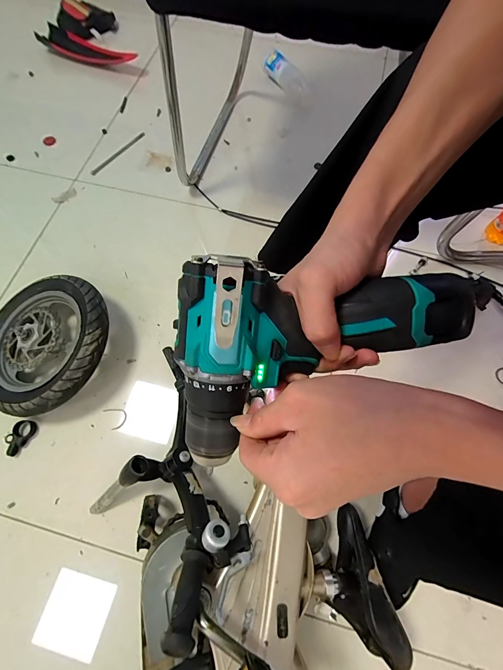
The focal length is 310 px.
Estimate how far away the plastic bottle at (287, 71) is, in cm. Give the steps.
Endpoints: (266, 56), (302, 93)
Actual size ≈ 17.3 cm
Apparent size = √((302 − 266)² + (93 − 56)²) = 52 px
Distance from the camera = focal length × actual size ÷ apparent size = 310 × 17.3 ÷ 52 = 103.1 cm
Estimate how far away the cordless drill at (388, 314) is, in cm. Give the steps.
Endpoints: (175, 328), (472, 328)
Actual size ≈ 22.9 cm
Apparent size = 472 − 175 = 297 px
Distance from the camera = focal length × actual size ÷ apparent size = 310 × 22.9 ÷ 297 = 23.9 cm
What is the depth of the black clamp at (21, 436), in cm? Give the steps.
Endpoints: (34, 421), (5, 454)
Actual size ≈ 8.7 cm
Apparent size = √((34 − 5)² + (454 − 421)²) = 44 px
Distance from the camera = focal length × actual size ÷ apparent size = 310 × 8.7 ÷ 44 = 61.3 cm
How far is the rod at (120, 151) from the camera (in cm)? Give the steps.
Endpoints: (91, 175), (144, 133)
Actual size ≈ 20.3 cm
Apparent size = √((144 − 91)² + (175 − 133)²) = 68 px
Distance from the camera = focal length × actual size ÷ apparent size = 310 × 20.3 ÷ 68 = 92.5 cm
